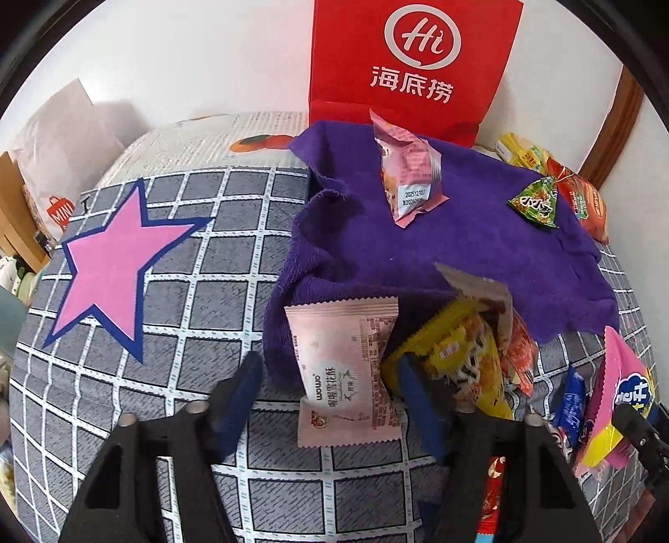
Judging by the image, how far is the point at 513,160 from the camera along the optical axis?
306mm

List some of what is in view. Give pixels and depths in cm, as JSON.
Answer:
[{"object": "yellow snack bag", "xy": [455, 355], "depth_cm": 9.9}, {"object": "purple towel", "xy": [439, 247], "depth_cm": 18.8}, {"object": "checked bed cover", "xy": [208, 293], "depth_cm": 15.3}, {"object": "pale pink wafer packet", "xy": [345, 368], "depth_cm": 11.6}]

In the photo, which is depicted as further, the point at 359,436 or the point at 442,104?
the point at 442,104

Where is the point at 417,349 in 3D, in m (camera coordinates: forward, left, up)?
(0.108, -0.039, -0.027)

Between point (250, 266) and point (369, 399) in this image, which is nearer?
point (369, 399)

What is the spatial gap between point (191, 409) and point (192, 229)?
0.153m

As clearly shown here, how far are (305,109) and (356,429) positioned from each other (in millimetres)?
413

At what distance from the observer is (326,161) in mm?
207

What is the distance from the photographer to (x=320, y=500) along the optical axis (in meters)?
0.097

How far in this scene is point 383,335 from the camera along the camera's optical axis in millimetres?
118

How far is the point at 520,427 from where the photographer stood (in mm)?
60

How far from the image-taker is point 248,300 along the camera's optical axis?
15.3 cm

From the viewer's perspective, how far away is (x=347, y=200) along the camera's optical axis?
0.204 meters

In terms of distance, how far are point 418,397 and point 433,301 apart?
5.5 centimetres

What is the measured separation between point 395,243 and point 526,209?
0.195 meters

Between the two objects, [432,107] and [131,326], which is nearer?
[131,326]

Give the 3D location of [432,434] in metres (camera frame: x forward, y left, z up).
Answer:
(0.069, -0.034, -0.047)

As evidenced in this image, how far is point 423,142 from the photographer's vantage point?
170 millimetres
